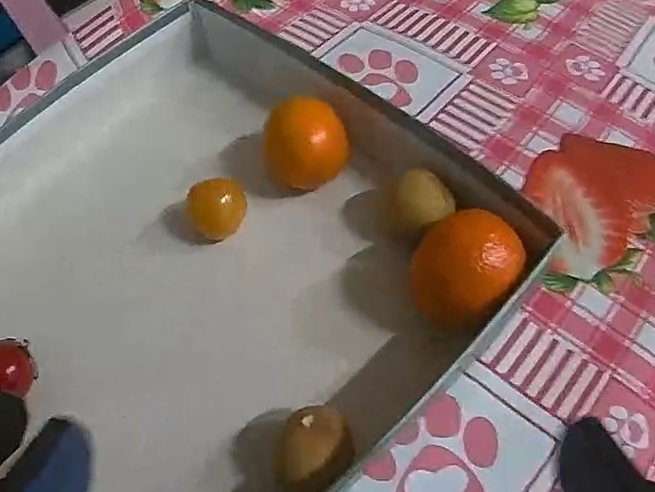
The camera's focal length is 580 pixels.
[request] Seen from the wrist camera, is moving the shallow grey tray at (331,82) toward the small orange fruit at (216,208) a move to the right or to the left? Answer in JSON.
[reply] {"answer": "left"}
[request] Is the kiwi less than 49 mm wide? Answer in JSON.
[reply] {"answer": true}
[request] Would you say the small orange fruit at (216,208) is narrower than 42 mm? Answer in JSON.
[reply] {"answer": true}
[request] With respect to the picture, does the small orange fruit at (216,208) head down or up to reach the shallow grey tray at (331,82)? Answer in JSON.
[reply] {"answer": "up"}
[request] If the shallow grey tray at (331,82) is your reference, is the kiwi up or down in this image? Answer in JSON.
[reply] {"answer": "down"}
